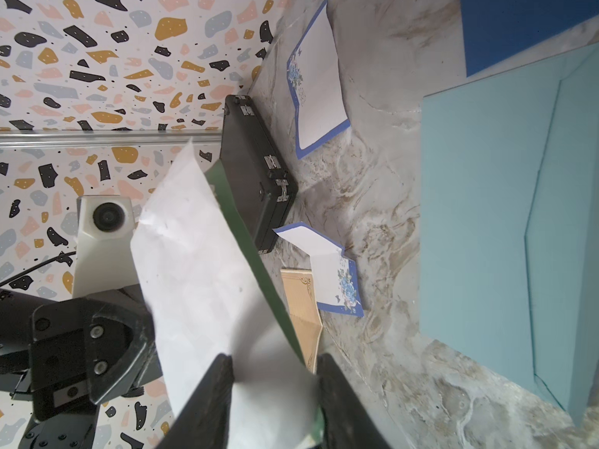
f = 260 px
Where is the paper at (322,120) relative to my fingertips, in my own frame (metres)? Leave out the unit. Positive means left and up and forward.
-0.066, +0.040, +0.334
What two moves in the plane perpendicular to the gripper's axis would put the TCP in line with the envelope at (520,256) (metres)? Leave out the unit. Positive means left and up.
-0.180, -0.021
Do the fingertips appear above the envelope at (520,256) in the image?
no
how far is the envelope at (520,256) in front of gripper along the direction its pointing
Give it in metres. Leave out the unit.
0.099
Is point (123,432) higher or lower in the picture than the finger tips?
lower
